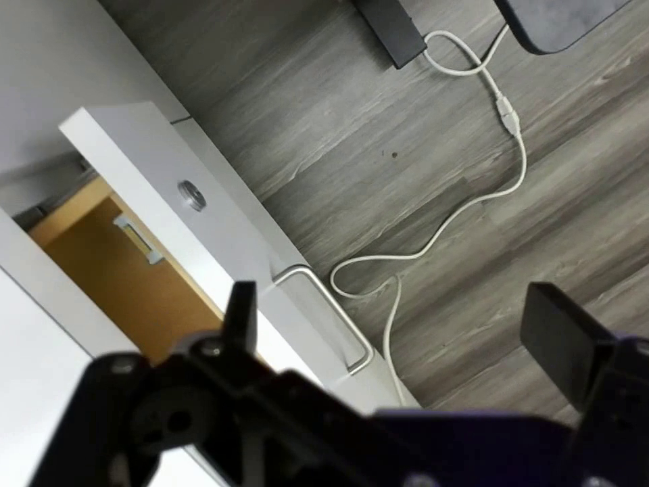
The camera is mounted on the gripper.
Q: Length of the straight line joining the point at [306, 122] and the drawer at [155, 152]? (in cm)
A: 77.5 cm or so.
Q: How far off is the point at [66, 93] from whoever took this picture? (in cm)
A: Estimated at 48.8 cm.
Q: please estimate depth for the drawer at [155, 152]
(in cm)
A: 32.6 cm or so.
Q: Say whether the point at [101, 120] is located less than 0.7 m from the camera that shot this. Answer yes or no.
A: yes
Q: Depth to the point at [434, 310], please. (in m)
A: 1.243 m.
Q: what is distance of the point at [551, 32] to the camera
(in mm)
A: I'd say 349 mm.
